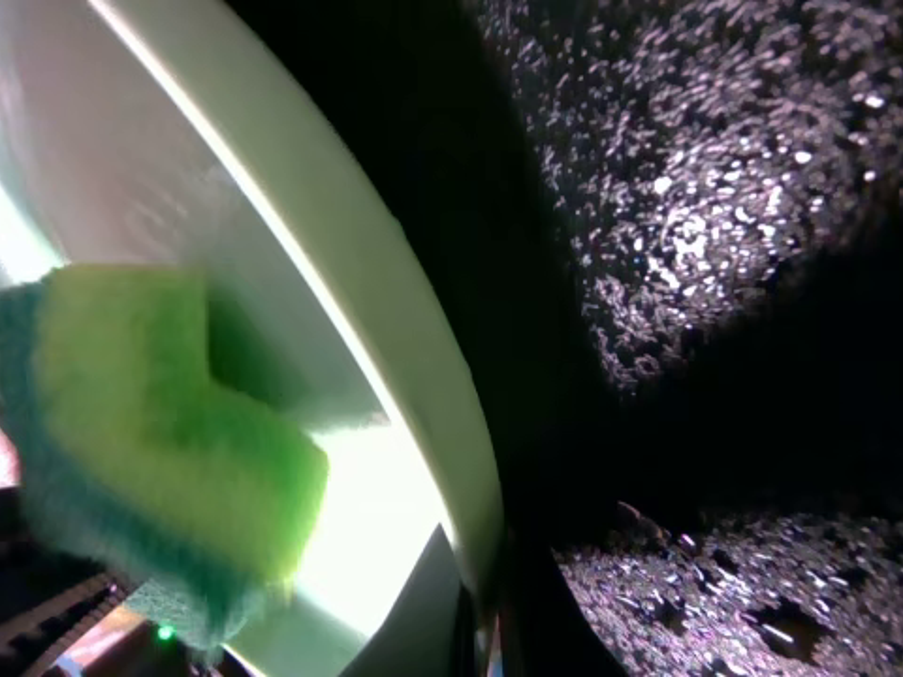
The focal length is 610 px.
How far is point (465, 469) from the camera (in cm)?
7.4
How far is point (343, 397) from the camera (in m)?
0.107
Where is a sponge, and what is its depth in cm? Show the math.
Position in the image: (174, 480)
Endpoints: (34, 285), (257, 606)
Size in pixels = sqrt((257 - 34)^2 + (606 - 285)^2) = 391 px
True size ≈ 6.1 cm
Distance from the camera = focal length * true size / size in pixels = 610 * 6.1 / 391 = 9.5 cm
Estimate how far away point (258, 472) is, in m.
0.103
